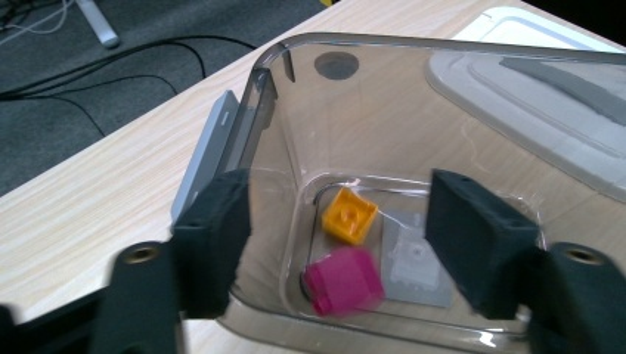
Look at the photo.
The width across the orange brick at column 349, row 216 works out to 3.5 centimeters.
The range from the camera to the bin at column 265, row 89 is 17.7 centimeters.
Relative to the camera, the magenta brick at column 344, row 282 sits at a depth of 21.1 centimeters.
